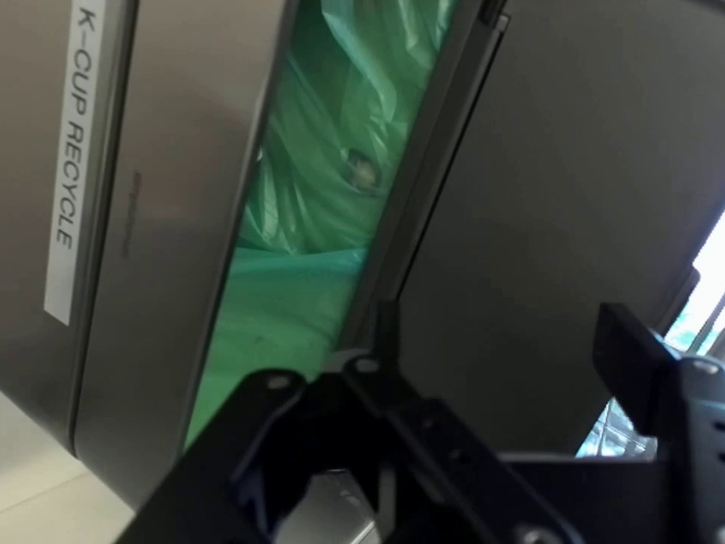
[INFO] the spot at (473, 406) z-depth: 26 cm
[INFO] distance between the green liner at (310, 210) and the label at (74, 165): 11 cm
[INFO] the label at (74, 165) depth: 16 cm
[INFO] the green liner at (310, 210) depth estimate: 26 cm
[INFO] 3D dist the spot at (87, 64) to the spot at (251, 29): 5 cm
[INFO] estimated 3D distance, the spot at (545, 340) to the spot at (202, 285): 16 cm
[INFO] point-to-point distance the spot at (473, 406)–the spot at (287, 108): 16 cm
